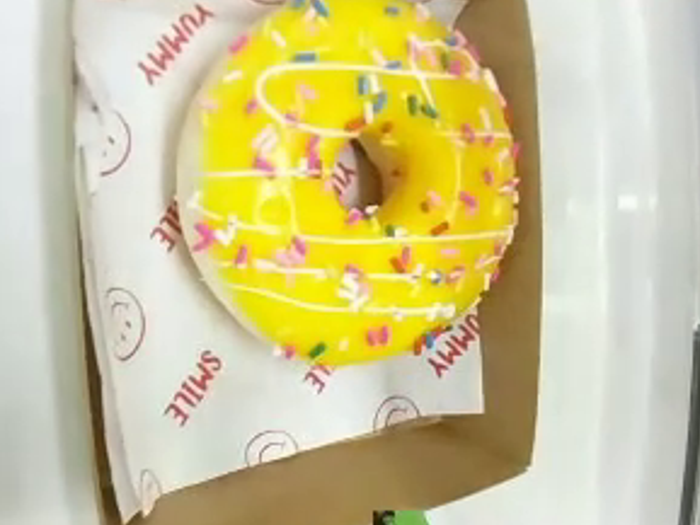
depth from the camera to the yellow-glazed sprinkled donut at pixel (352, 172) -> 8.6 inches
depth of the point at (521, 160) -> 9.6 inches
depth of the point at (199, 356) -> 8.5 inches
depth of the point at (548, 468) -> 11.9 inches
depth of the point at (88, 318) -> 7.6 inches
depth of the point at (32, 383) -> 7.9 inches
